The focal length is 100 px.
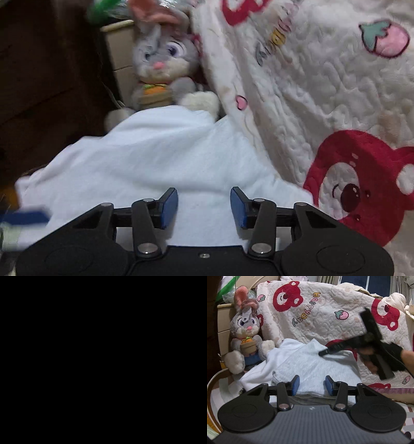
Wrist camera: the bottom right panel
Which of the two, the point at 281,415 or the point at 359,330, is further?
the point at 359,330

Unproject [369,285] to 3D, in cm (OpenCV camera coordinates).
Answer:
(134.6, -164.8, 148.4)

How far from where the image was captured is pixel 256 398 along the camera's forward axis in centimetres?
6.3

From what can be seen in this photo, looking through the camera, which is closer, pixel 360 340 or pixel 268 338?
pixel 360 340

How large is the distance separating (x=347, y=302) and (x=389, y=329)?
28.3 centimetres

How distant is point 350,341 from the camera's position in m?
0.194

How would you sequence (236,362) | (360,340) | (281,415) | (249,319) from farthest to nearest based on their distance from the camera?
(249,319) > (236,362) > (360,340) > (281,415)

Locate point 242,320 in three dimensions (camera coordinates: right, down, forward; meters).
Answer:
(-0.374, -0.192, 0.403)

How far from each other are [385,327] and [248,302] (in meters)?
0.758

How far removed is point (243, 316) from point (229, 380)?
1.151ft

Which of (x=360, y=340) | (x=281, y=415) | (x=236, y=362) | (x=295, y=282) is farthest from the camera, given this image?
(x=295, y=282)

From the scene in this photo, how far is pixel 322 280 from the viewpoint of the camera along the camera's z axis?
5.719 feet

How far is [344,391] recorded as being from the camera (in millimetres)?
80

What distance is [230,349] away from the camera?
469 millimetres

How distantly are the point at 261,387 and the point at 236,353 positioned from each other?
0.431 meters

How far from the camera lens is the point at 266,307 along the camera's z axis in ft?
1.799

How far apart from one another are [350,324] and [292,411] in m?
0.495

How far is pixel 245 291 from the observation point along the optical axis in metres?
0.360

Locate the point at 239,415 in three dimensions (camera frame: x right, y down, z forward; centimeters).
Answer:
(-4.8, 3.9, 4.1)

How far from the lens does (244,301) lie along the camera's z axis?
37.5cm

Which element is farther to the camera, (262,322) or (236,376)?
(262,322)

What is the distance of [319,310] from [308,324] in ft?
0.317

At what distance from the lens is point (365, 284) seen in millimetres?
1515
